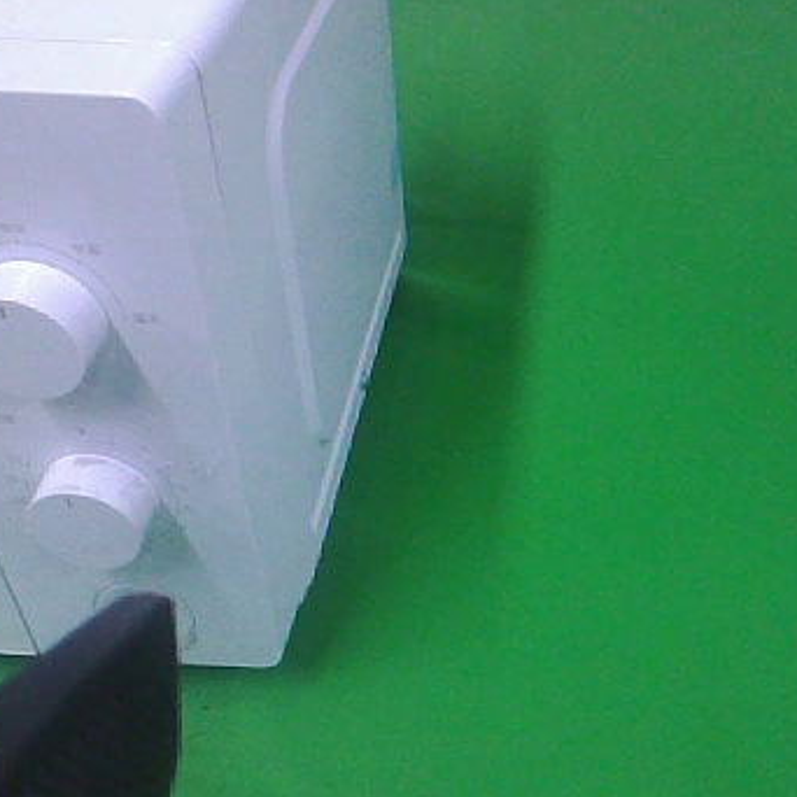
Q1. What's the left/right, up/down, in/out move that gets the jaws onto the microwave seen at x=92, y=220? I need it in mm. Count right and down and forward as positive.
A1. (-110, -2, +204)

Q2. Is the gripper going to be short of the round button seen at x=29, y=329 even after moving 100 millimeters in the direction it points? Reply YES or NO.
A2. YES.

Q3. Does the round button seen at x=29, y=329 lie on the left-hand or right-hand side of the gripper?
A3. left

